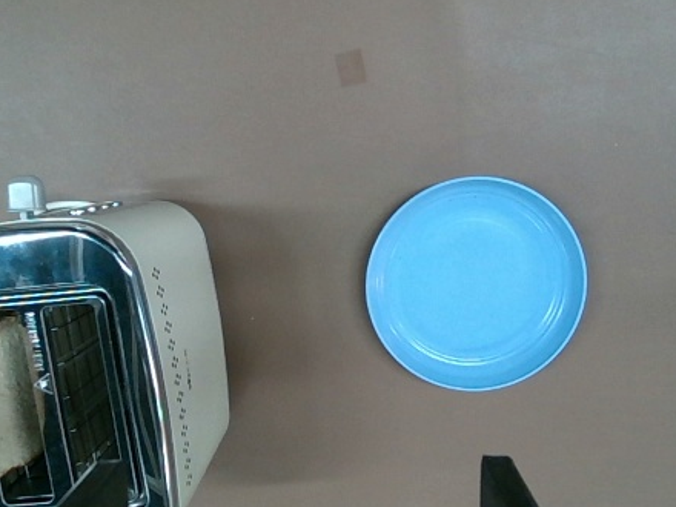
**Question:** Taking depth into account, what's the distance between the point at 672,2 and the point at 248,248? A rough figure will do.
**Answer:** 0.44 m.

**Question:** How much distance separates the camera from the point at 672,2? A rough figure will do.
**Answer:** 0.51 m.

**Question:** Which is closer to where the photo was taken from, the point at 248,248 or the point at 168,315?
**Answer:** The point at 168,315.

